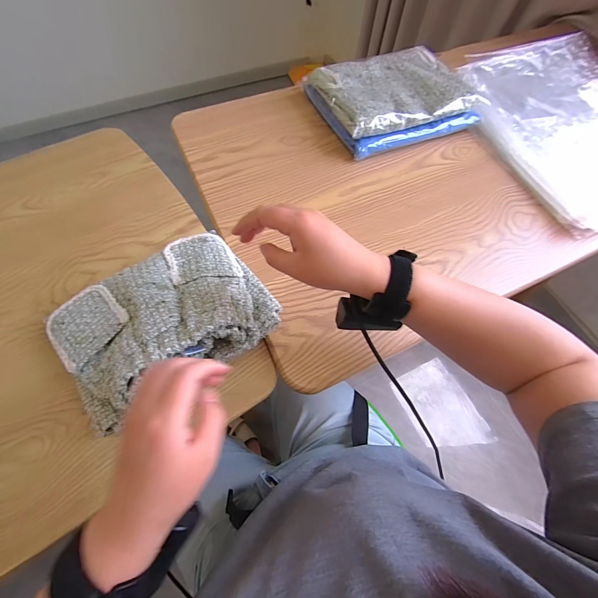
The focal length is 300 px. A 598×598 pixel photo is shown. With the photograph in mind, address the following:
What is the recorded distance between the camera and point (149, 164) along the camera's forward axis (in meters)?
0.54

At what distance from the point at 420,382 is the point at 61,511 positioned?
3.533 ft

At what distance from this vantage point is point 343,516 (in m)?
0.22

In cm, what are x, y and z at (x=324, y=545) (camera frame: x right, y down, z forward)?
(1.8, 17.1, 20.6)

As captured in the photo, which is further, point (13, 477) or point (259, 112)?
point (259, 112)

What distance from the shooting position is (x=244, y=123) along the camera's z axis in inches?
23.60

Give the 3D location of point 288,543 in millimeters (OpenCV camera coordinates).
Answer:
(-8, 184, 224)

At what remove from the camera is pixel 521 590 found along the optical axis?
0.15m

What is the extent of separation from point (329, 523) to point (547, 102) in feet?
2.79

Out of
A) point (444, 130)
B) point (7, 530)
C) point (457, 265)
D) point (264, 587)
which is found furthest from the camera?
point (444, 130)

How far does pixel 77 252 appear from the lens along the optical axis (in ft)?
1.49

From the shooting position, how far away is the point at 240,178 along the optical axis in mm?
526

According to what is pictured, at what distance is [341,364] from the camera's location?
0.39 metres

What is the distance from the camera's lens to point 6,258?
448mm

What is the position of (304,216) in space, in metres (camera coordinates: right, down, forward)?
(0.005, -0.072, 0.260)

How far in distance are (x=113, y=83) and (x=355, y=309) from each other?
2540mm

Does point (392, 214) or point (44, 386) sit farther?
point (392, 214)

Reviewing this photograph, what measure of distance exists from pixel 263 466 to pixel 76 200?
0.57 metres

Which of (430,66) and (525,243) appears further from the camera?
(430,66)

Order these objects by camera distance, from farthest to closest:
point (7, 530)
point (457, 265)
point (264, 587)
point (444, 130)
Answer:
point (444, 130)
point (457, 265)
point (7, 530)
point (264, 587)

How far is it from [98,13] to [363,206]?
92.50 inches

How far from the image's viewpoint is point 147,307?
333 millimetres

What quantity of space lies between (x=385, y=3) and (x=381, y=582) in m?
1.75
